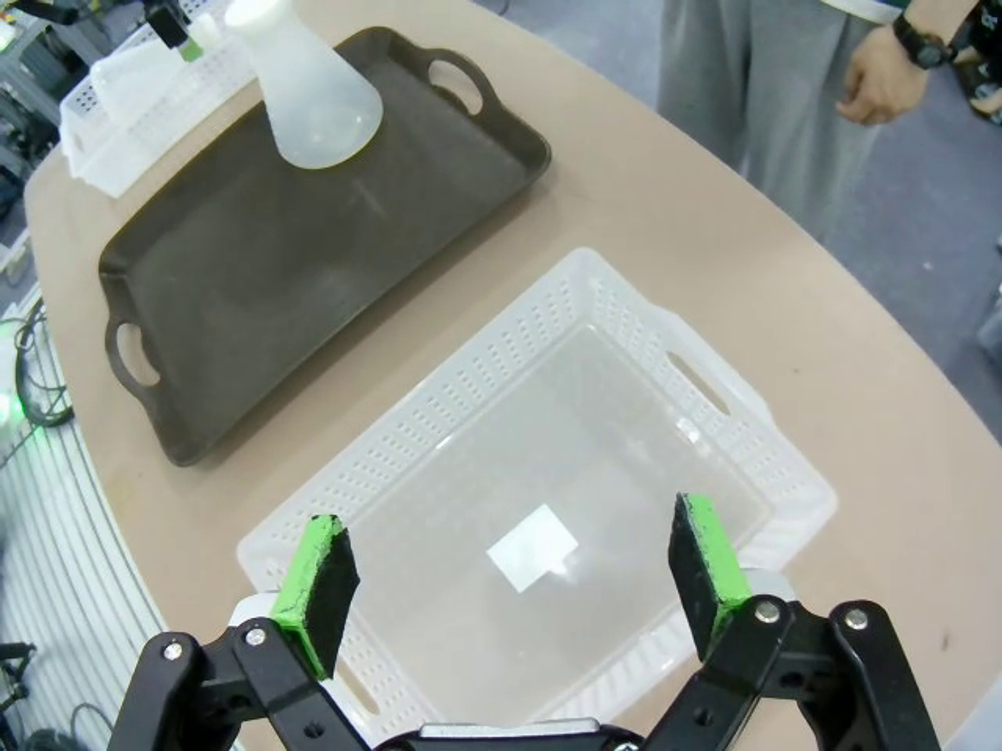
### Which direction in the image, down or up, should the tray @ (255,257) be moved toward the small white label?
down

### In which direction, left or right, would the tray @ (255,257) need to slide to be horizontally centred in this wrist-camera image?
right

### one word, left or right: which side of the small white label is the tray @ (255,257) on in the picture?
left

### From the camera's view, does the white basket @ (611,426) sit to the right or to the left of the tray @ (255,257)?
right

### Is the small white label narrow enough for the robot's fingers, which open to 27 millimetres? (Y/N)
N

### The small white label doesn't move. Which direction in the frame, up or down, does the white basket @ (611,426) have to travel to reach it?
down

